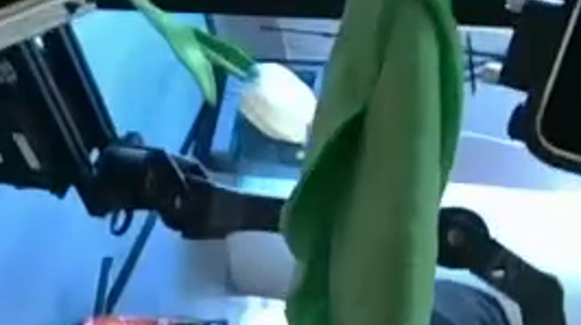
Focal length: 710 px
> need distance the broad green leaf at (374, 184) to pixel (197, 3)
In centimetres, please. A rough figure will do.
around 46 centimetres
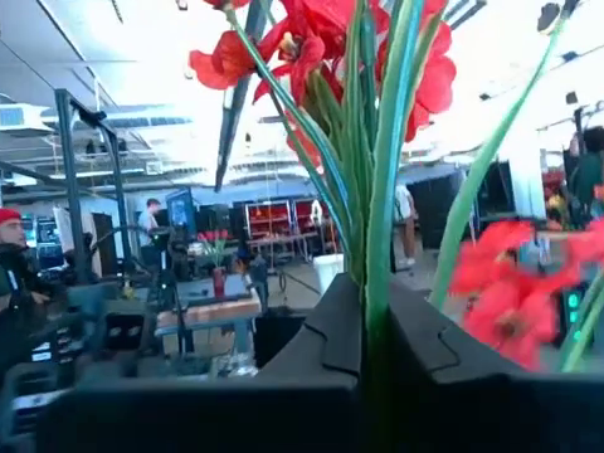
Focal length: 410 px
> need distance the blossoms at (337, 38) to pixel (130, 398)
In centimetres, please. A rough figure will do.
around 11 centimetres
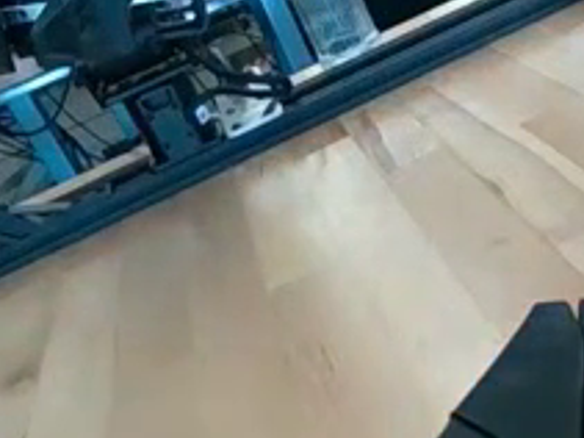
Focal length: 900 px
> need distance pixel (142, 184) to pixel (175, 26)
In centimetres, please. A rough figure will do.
around 22 centimetres
